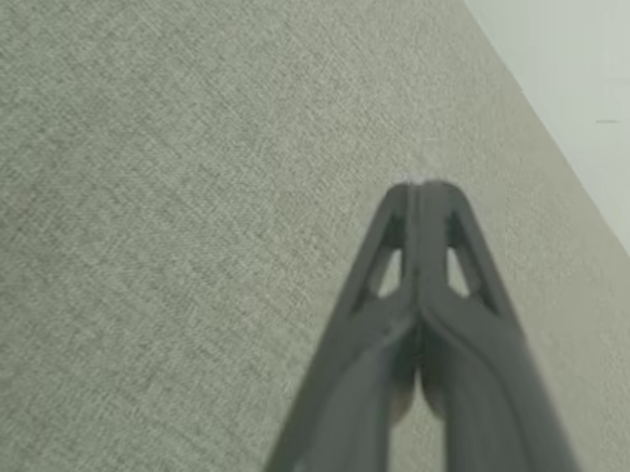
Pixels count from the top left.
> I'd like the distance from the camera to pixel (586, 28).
About 23.2 in.
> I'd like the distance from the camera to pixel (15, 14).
About 6.5 in.
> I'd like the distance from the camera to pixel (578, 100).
About 25.2 in.
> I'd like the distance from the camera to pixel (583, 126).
About 26.0 in.
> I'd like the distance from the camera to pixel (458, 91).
About 12.7 in.
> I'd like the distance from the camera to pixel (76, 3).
About 6.9 in.
